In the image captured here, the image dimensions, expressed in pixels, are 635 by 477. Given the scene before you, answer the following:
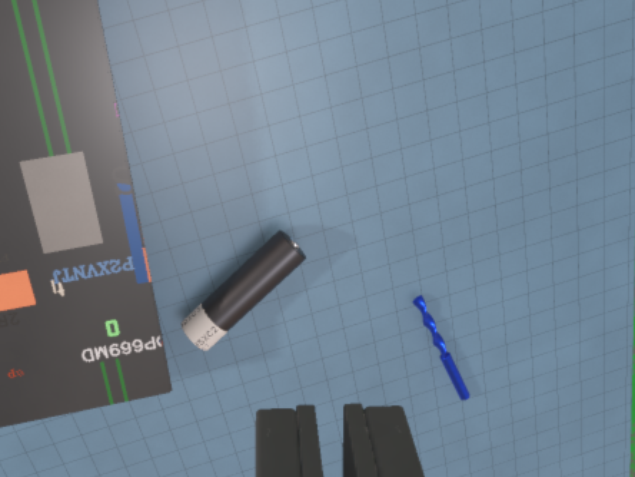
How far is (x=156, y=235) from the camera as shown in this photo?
34.8 cm

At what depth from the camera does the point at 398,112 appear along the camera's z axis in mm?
355

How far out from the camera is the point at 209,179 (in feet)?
1.13

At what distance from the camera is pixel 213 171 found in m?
0.34

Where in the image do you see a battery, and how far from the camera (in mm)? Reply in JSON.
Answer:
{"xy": [243, 290], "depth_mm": 352}

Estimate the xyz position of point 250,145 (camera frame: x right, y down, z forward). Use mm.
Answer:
(-29, -41, 343)

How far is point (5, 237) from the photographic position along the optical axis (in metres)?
0.29

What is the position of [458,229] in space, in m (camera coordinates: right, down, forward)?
(0.069, -0.004, 0.391)

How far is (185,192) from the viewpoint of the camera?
13.51 inches

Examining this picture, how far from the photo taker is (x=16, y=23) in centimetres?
26.5

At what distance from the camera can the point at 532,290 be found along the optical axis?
42.0cm
